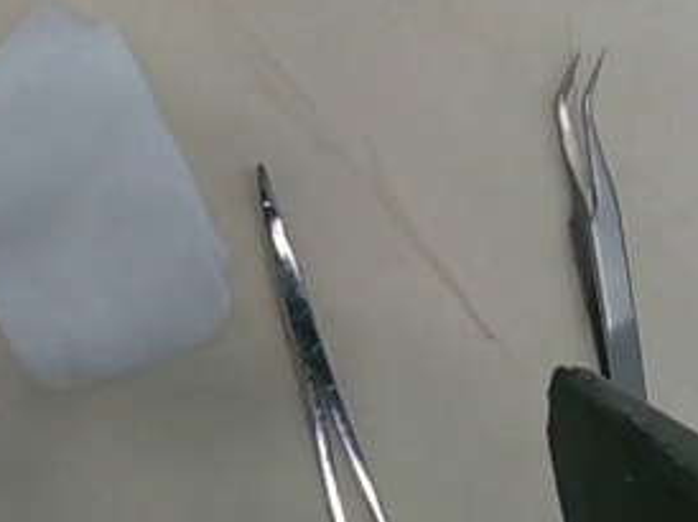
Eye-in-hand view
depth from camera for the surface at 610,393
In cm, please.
Around 13.2 cm.

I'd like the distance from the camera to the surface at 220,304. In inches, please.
7.7 in.

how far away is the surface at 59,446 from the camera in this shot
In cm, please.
Roughly 20.1 cm from the viewpoint.

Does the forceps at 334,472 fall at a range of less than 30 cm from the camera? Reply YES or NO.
YES

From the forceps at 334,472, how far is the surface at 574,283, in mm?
Around 72 mm.

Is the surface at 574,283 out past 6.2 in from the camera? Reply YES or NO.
YES

